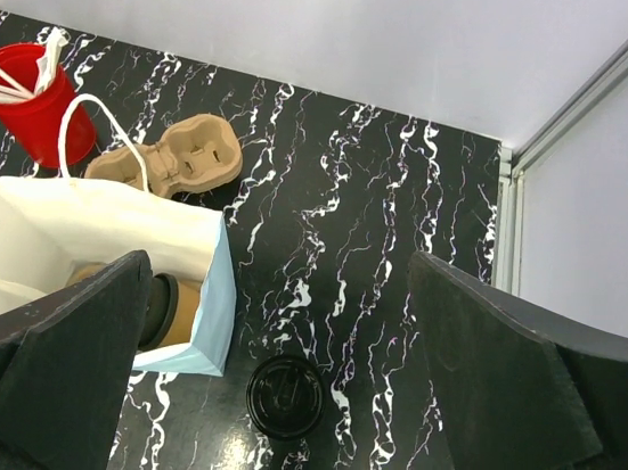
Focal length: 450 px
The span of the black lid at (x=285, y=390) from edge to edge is 8.4cm.
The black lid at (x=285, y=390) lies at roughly 50.4cm from the camera.
